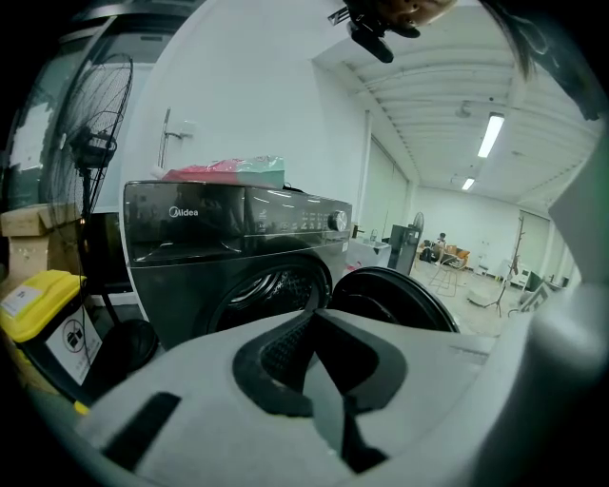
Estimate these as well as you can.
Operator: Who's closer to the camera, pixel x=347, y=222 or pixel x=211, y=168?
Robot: pixel x=211, y=168
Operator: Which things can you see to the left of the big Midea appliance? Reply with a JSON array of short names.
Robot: ["standing fan", "cardboard boxes", "black bin with yellow lid"]
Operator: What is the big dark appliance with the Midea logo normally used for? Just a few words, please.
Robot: Washing clothes
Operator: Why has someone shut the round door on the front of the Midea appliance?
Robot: The round door isn't shut; it is swung open to the right.
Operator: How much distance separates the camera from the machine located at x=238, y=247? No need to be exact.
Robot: about 250 millimeters
